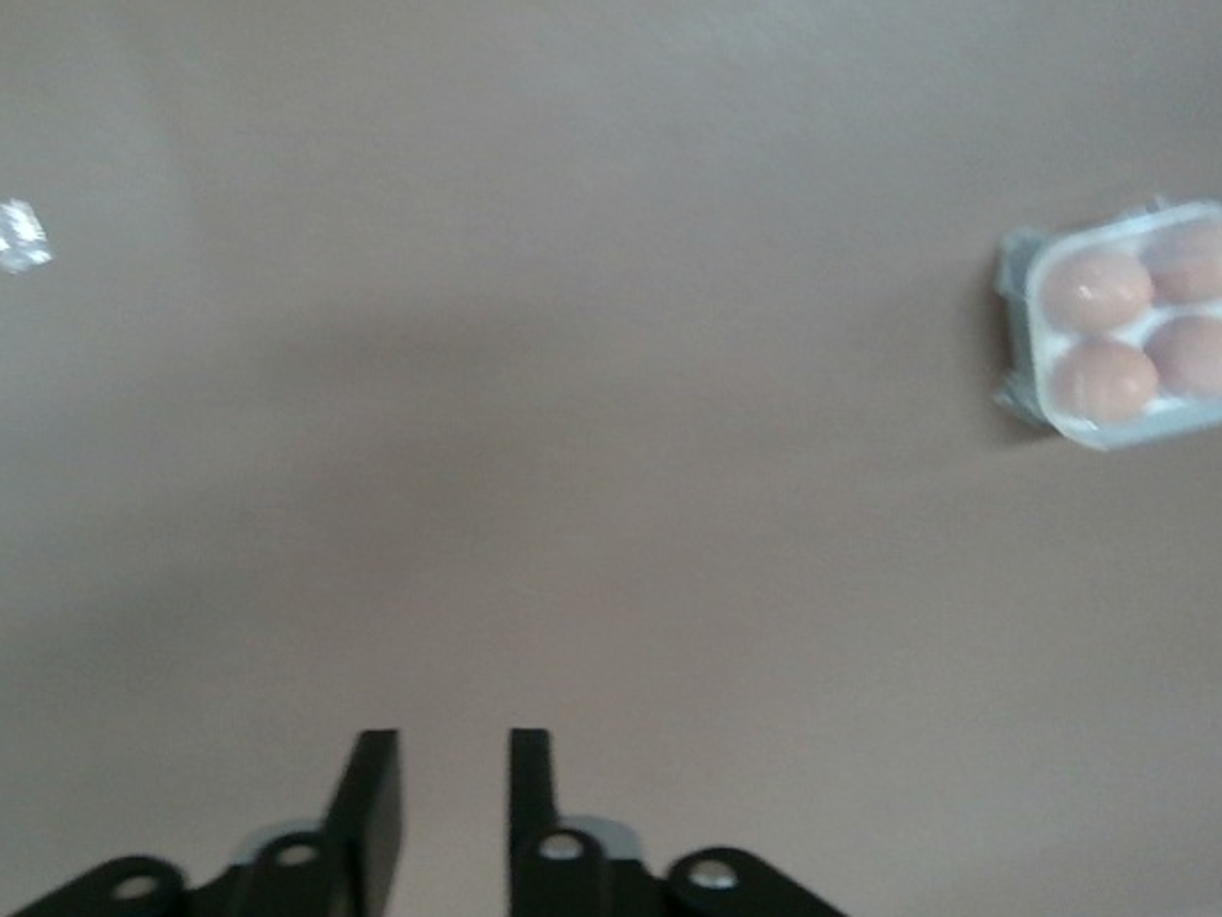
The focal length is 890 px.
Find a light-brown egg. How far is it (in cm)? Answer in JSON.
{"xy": [1195, 352], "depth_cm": 41.1}
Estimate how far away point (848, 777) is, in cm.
53.2
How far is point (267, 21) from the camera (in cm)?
41.4
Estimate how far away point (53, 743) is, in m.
0.525
